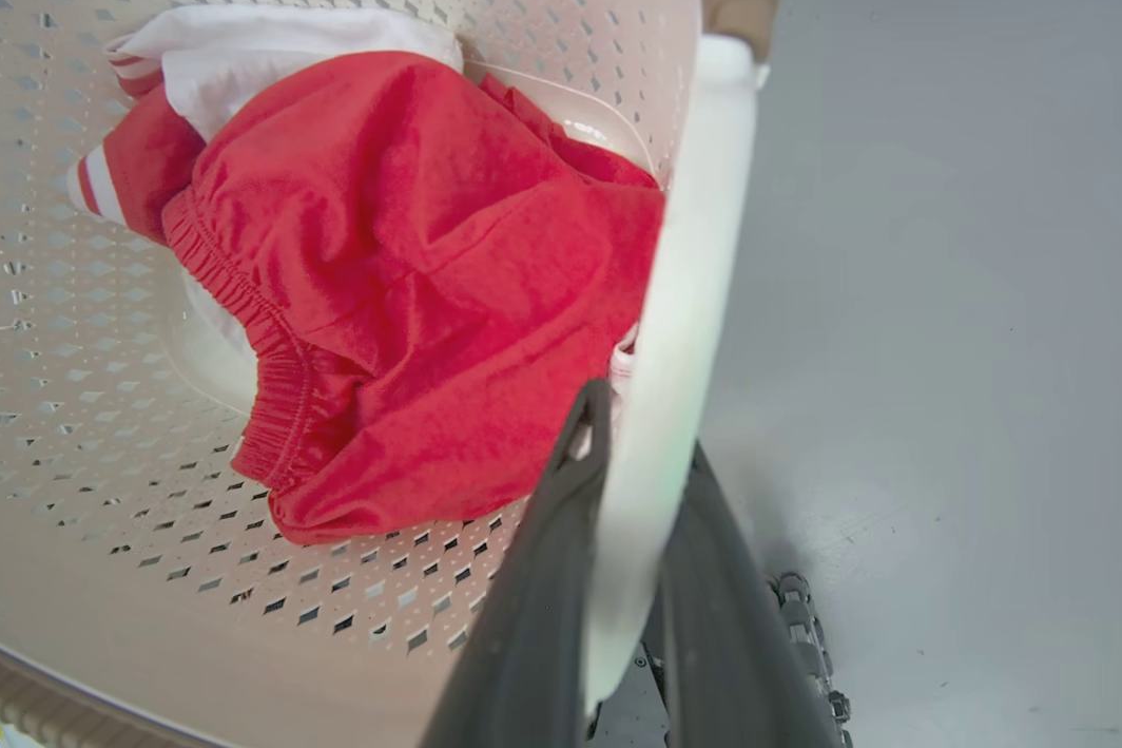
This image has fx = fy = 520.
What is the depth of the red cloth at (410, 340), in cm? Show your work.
Physical size ≈ 18.7 cm
Edge pixels: (362, 54), (440, 518)
Apparent size = √((440 − 362)² + (518 − 54)²) = 471 px
Depth = focal length × physical size ÷ apparent size = 520 × 18.7 ÷ 471 = 20.6 cm
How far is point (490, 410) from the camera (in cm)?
18.8
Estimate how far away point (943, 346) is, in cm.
40.0
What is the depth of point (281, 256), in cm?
20.0
